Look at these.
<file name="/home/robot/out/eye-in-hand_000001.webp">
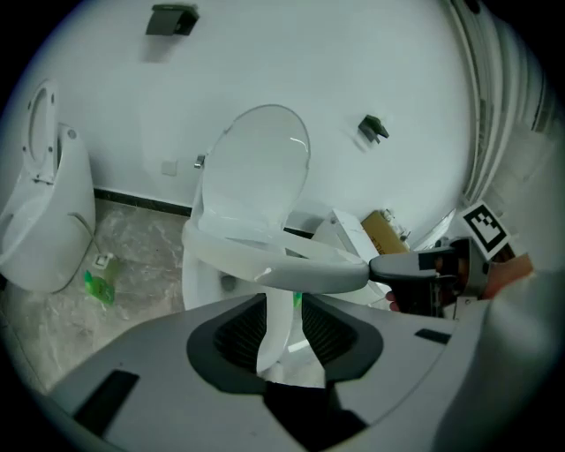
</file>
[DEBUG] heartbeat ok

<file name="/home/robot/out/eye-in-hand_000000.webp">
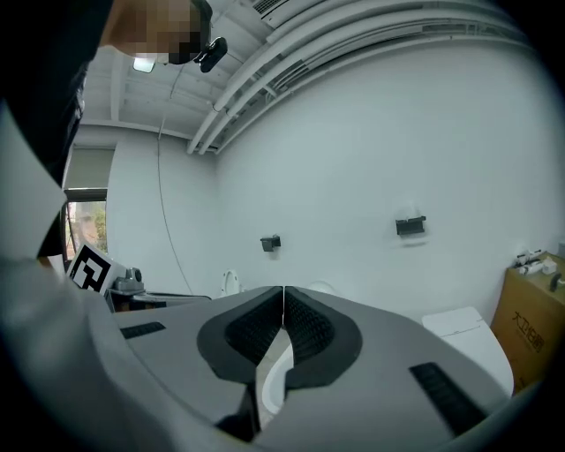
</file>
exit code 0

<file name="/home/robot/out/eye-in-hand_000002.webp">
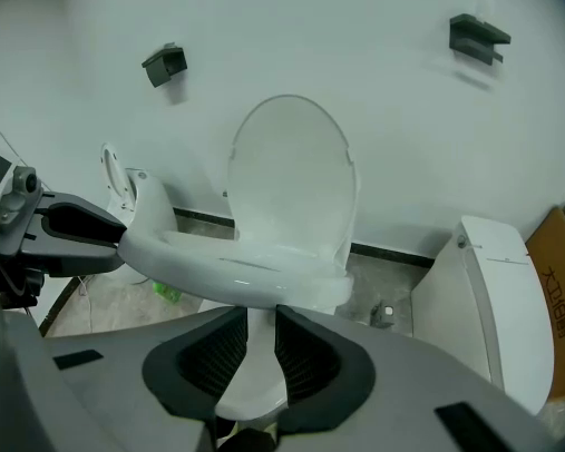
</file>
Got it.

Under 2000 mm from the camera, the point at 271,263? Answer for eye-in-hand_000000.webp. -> yes
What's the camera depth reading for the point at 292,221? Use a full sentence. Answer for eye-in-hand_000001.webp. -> The range from the camera to the point at 292,221 is 1144 mm.
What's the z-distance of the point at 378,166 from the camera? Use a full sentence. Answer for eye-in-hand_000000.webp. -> The distance from the camera to the point at 378,166 is 740 mm.
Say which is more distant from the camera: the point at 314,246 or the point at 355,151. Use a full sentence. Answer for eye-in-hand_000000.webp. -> Of the point at 314,246 and the point at 355,151, the one sitting further away is the point at 314,246.
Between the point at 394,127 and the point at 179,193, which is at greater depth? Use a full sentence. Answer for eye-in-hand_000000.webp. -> Of the point at 394,127 and the point at 179,193, the one farther from the camera is the point at 179,193.
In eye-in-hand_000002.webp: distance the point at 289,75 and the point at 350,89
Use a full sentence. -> The actual distance between the point at 289,75 and the point at 350,89 is close to 212 mm.
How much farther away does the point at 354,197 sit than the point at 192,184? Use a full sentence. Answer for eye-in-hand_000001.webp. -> Measured from the camera, the point at 354,197 sits behind the point at 192,184 by 403 mm.
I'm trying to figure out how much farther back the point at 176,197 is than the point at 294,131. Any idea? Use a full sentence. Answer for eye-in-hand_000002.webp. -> The additional distance from the camera to the point at 176,197, beyond the point at 294,131, is 846 mm.
